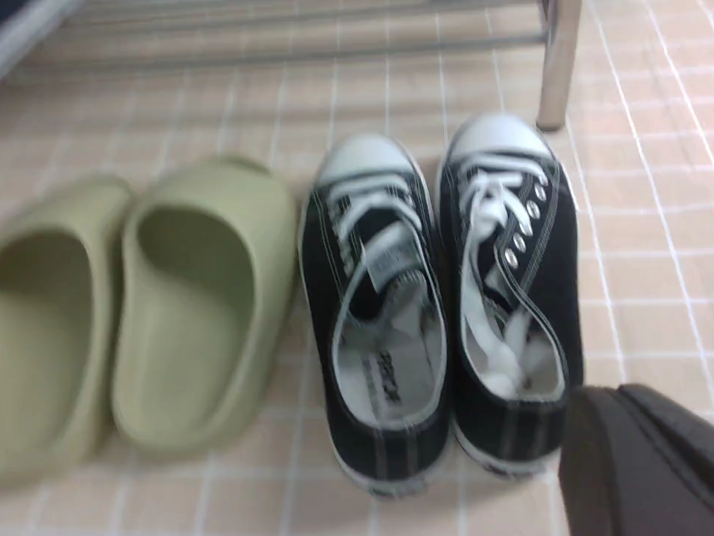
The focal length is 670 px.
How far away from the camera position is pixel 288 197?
1.581 feet

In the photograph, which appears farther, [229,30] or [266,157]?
[229,30]

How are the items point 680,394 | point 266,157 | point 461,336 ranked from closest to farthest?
point 461,336 → point 680,394 → point 266,157

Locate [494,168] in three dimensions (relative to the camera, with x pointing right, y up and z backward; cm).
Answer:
(8.7, 6.2, -42.8)

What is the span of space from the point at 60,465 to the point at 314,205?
22.4 cm

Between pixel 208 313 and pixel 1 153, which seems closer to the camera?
pixel 208 313

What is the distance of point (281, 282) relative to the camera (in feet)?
1.451

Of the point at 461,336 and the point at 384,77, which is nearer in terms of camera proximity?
the point at 461,336

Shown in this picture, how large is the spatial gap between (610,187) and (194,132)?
344 millimetres

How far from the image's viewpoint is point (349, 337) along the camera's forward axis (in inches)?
14.37

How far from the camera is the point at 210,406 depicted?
1.307 feet

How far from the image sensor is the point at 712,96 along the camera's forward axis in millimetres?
544

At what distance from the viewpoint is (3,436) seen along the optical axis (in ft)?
1.300

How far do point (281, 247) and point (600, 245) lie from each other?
0.217m

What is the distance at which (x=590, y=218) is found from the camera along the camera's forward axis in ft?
1.586

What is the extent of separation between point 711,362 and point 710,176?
0.153 meters

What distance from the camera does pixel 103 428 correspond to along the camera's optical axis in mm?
408

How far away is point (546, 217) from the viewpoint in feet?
1.305

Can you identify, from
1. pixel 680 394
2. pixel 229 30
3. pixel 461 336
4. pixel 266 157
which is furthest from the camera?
pixel 229 30

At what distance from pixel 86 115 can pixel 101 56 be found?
0.093m

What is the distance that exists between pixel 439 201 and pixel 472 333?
0.145 meters

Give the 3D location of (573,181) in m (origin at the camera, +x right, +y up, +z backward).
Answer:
(0.160, 0.064, -0.506)

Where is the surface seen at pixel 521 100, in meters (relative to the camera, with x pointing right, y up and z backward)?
(0.136, 0.139, -0.568)
